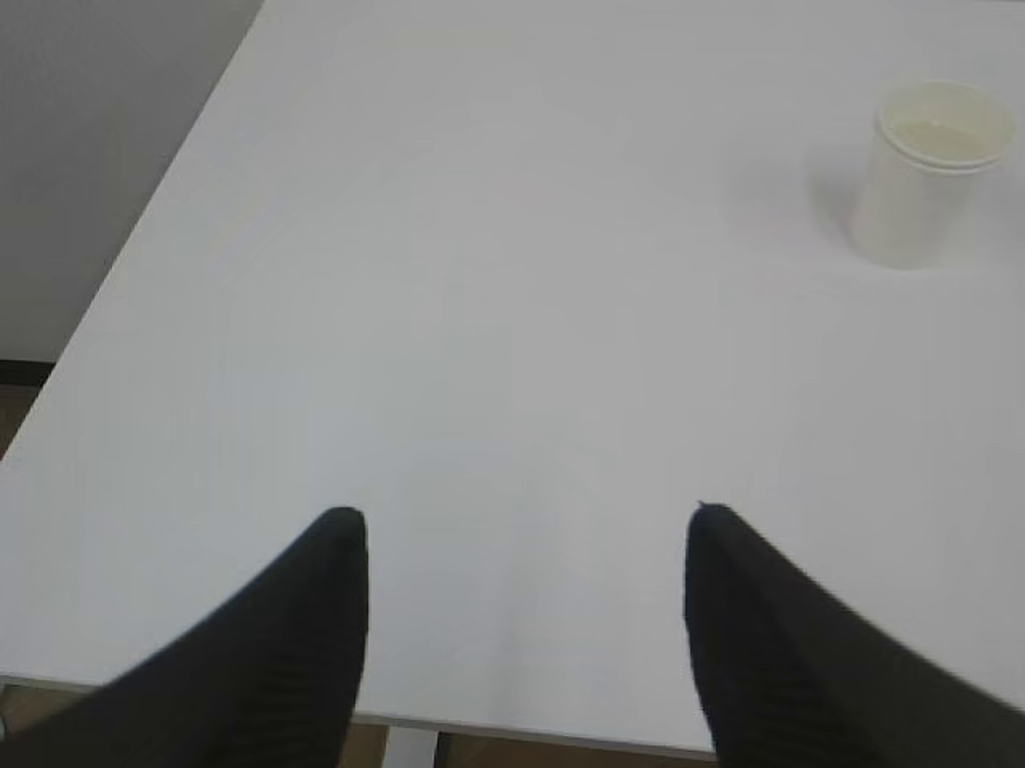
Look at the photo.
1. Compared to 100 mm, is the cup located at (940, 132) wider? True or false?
false
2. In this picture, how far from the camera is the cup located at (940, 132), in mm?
449
